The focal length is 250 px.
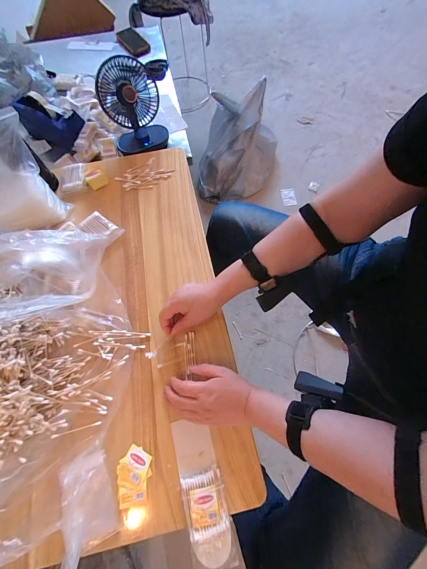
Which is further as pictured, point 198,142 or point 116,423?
point 198,142

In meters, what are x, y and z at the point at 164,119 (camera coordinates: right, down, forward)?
(-0.151, -0.516, 0.748)

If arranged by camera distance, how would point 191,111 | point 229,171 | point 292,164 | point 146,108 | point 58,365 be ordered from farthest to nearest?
1. point 191,111
2. point 292,164
3. point 229,171
4. point 146,108
5. point 58,365

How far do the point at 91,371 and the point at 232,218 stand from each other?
423 millimetres

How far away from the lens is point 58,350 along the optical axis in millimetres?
472

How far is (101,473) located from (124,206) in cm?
51.4

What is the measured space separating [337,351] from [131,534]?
2.617 ft

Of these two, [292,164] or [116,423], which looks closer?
[116,423]

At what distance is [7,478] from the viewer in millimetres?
360

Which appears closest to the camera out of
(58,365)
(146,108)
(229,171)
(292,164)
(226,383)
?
(226,383)

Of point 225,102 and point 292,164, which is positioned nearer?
point 225,102

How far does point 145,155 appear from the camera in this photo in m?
0.650

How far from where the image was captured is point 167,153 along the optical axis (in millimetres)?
643

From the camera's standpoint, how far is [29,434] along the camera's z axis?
39.5 cm

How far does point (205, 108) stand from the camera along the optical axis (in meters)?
1.435

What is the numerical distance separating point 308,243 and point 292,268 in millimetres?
49

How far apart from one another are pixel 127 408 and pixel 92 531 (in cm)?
15.4

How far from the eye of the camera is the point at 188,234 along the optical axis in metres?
0.566

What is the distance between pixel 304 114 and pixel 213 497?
68.19 inches

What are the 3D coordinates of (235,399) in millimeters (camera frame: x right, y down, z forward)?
(35, 173, 390)

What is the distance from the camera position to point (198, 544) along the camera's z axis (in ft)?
1.211

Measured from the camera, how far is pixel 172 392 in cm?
41.5

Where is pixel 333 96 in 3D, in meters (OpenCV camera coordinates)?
(0.734, -1.149, 1.426)
